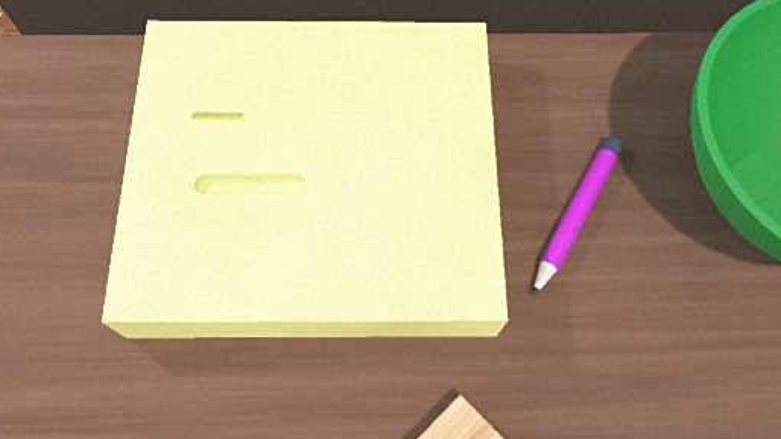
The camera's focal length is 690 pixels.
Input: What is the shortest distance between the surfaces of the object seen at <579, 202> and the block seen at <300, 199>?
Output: 1.7 centimetres
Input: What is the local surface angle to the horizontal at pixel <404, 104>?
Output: 0°
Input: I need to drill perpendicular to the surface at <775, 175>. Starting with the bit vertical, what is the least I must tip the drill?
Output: 0°
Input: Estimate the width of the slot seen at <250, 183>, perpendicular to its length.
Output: 1.0 centimetres
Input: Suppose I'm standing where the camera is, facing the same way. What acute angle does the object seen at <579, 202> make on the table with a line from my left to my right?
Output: 59°
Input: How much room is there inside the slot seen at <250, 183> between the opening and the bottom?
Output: 0.5 centimetres
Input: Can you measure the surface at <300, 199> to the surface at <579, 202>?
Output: 13.4 centimetres
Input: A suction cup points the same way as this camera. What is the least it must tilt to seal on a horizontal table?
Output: 22°
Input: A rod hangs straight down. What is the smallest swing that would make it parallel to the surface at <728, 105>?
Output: 36°
